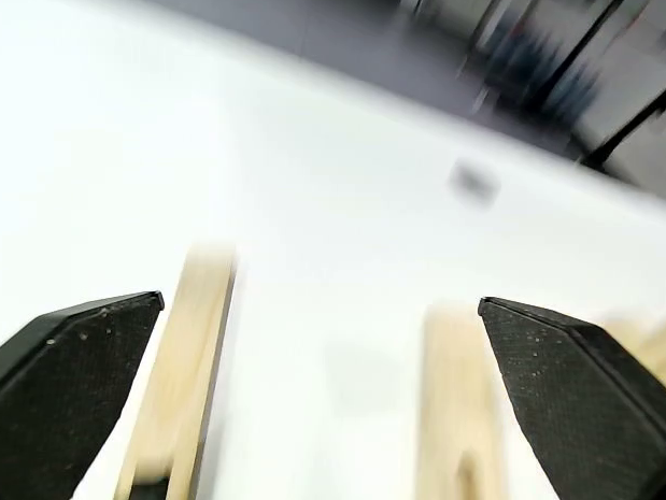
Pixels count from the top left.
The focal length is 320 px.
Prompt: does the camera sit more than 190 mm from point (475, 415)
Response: no

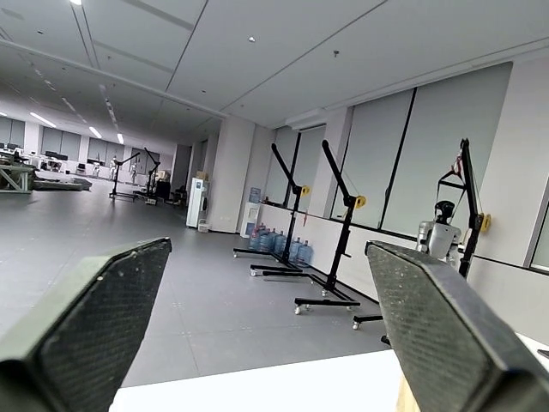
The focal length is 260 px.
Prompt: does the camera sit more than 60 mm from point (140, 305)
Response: yes

